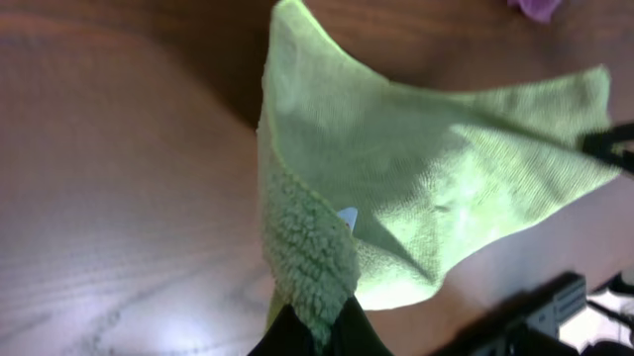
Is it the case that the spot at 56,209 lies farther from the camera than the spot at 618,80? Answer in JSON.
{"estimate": false}
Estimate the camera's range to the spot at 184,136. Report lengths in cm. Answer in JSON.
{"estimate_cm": 25.6}
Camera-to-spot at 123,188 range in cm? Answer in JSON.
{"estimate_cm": 23.9}
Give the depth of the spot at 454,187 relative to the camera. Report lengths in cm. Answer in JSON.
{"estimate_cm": 25.8}
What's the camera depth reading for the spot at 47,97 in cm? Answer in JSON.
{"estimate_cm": 21.5}
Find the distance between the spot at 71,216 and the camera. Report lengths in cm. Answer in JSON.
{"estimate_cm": 22.6}
